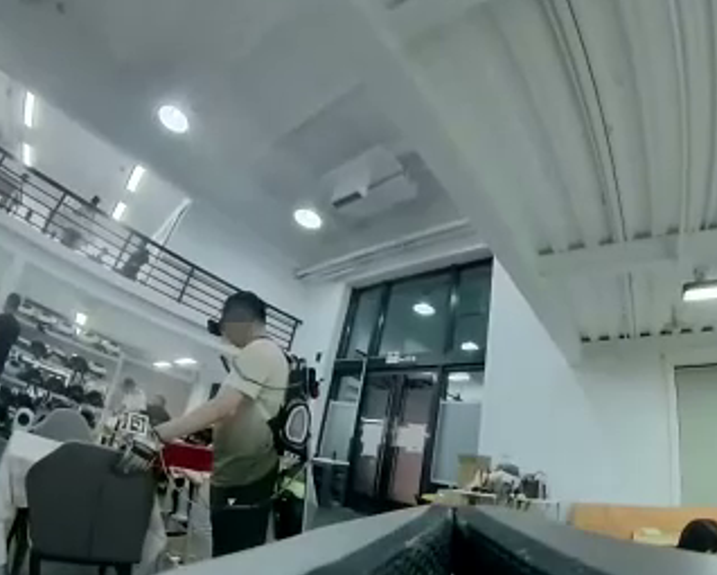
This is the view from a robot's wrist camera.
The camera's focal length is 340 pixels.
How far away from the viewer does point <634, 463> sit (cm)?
248.7 cm, roughly.

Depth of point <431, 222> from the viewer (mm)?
Close to 6235 mm.

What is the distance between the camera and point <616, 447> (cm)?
Its depth is about 269.8 cm.

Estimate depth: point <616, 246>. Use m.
It's roughly 1.953 m from the lens.

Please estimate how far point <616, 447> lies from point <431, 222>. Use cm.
About 481.3 cm, straight-line.

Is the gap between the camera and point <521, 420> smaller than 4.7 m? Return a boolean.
true

